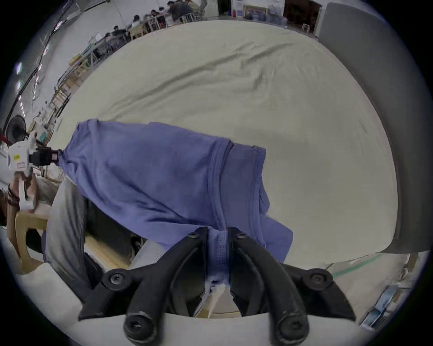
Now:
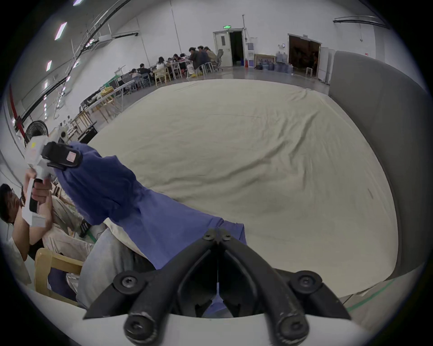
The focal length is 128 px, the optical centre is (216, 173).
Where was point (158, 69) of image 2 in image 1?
[134, 27]
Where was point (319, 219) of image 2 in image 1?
[279, 124]
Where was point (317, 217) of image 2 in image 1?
[275, 121]
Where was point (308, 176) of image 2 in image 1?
[265, 79]
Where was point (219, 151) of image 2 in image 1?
[160, 69]
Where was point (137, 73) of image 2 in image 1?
[112, 36]
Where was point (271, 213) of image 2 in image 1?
[199, 112]
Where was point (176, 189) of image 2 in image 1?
[111, 112]
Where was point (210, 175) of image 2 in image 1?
[143, 90]
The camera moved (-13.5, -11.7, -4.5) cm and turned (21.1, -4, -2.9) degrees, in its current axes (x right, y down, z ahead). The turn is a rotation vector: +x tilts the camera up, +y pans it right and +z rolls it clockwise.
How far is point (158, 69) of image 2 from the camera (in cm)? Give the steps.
Match in image 1: (134, 27)
Lens distortion: too large to triangulate
Depth ≈ 362.6 cm
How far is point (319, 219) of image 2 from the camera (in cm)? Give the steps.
Match in image 1: (279, 124)
Lens distortion: too large to triangulate
Depth ≈ 23.4 cm
